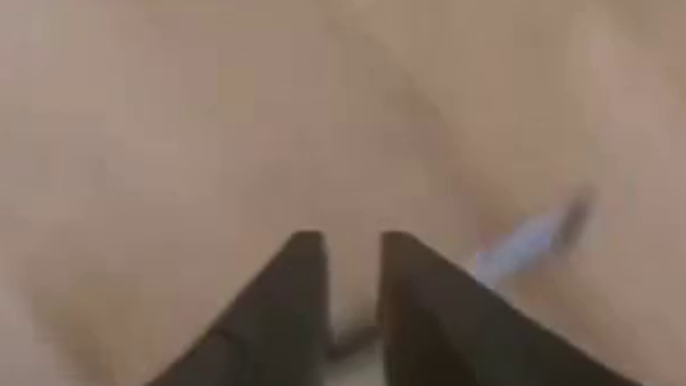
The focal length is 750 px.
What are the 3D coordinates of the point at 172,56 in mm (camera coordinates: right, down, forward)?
(-38, -30, 163)

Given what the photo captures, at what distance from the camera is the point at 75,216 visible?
0.527ft

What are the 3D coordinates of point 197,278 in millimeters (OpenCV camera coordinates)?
(-32, 18, 163)

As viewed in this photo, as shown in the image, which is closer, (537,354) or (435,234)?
(537,354)

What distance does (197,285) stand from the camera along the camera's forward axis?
0.534 feet

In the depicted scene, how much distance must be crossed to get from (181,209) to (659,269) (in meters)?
0.106

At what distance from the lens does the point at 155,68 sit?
6.42 inches

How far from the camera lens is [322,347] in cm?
7.5

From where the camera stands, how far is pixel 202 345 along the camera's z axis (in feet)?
0.231

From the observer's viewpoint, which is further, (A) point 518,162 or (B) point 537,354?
(A) point 518,162

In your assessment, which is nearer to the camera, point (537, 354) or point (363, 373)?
point (537, 354)

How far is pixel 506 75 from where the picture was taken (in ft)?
0.561

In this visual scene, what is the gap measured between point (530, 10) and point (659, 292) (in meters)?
0.069

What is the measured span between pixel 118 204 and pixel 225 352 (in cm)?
10.1

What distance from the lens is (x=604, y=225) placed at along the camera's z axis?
6.78 inches

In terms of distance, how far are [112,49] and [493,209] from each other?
3.61 inches

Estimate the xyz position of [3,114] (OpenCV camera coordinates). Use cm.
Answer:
(-7.5, -1.7, 15.9)

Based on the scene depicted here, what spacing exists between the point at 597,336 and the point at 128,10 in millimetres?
126

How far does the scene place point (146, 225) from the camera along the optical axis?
0.162m

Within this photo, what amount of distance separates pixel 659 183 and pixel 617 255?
0.062 feet

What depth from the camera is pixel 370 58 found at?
6.61 inches
